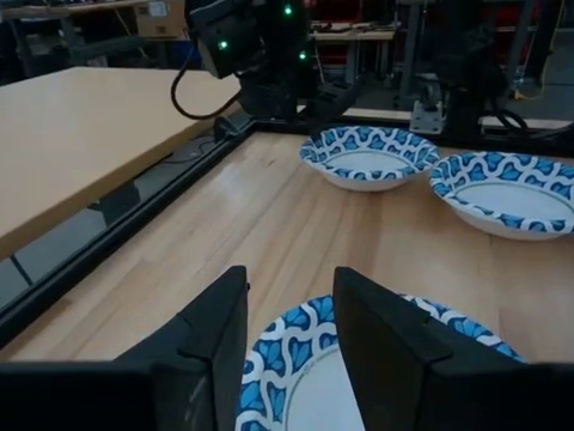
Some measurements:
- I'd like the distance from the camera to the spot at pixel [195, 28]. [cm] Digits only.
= 40.2
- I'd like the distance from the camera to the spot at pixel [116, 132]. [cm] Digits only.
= 67.4
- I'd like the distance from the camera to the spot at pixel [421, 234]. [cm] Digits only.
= 44.5
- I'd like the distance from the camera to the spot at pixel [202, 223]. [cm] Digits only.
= 47.9
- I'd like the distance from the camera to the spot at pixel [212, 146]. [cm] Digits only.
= 66.8
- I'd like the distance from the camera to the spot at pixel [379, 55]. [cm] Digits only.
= 323.7
